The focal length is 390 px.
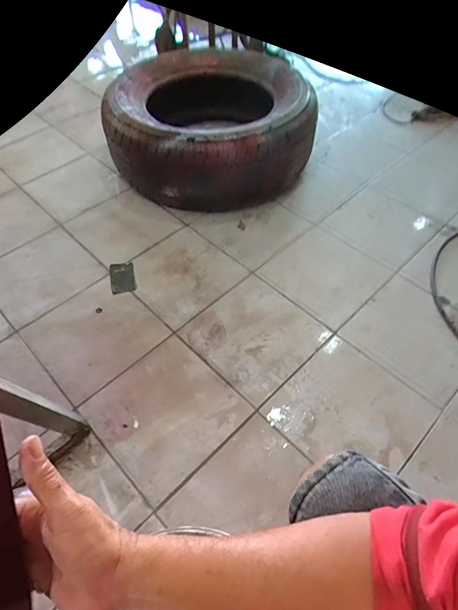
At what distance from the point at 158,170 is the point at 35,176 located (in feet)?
2.086

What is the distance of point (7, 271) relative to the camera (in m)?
1.147

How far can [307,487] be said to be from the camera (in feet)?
1.260

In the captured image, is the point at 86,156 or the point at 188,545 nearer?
the point at 188,545

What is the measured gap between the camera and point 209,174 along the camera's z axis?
1.163 m

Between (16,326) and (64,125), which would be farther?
(64,125)

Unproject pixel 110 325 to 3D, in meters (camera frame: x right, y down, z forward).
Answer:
(-0.316, 0.056, 1.037)

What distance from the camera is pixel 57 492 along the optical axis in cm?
29.1

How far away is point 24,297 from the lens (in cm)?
108.7

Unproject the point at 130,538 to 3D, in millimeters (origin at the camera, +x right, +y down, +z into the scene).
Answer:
(-78, 185, 308)

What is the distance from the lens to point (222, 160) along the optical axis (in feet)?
3.759

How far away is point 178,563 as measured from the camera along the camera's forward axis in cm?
29.6

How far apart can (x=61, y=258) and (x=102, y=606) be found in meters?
1.042

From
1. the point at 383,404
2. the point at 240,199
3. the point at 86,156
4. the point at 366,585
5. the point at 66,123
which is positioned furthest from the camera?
the point at 66,123

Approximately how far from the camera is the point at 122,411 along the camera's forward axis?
2.929 feet

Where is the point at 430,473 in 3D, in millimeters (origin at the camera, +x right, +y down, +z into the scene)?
(411, 343, 790)

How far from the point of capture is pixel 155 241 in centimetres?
119.0

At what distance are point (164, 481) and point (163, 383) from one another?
0.222 m

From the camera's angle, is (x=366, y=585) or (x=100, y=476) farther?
(x=100, y=476)

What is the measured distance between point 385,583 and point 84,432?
700 millimetres

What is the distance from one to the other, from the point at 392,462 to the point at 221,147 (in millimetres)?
921

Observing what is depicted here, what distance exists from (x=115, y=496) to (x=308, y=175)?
50.79 inches

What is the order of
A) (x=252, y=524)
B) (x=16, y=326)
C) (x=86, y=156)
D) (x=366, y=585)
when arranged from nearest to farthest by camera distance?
(x=366, y=585)
(x=252, y=524)
(x=16, y=326)
(x=86, y=156)
